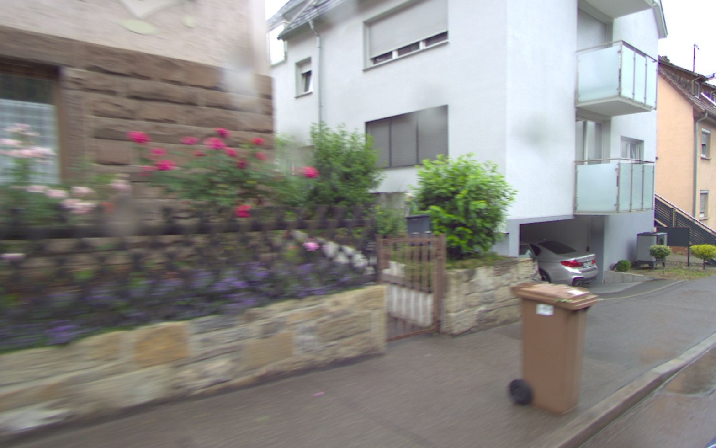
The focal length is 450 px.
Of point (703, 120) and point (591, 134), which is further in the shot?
point (703, 120)

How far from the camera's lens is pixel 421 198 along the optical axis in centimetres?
633

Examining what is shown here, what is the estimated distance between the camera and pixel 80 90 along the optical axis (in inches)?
176

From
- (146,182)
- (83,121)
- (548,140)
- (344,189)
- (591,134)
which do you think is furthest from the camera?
(591,134)

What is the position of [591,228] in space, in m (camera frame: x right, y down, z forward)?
(7.28, 0.16, 14.35)

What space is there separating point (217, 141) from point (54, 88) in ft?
5.32

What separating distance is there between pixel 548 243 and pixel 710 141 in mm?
15881

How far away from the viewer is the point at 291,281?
3.95 m

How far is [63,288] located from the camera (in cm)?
347

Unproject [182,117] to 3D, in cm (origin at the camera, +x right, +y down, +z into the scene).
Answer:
(-201, -117, 516)

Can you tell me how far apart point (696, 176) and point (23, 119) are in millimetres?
24443

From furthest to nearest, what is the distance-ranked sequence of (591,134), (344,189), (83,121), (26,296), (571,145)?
(591,134)
(571,145)
(344,189)
(83,121)
(26,296)

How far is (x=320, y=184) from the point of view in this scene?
7966mm

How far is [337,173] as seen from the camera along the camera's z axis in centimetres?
791

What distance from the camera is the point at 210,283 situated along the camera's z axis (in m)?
3.41

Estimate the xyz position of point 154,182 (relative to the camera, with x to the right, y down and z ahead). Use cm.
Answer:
(-181, -35, 398)

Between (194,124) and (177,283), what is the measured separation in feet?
8.42

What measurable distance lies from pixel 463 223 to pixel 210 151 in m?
3.39

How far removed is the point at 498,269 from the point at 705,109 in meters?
20.0

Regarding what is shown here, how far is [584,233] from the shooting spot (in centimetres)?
1450

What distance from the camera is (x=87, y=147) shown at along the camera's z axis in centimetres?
451

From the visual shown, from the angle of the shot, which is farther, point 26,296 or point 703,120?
point 703,120

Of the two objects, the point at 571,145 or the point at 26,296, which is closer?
the point at 26,296
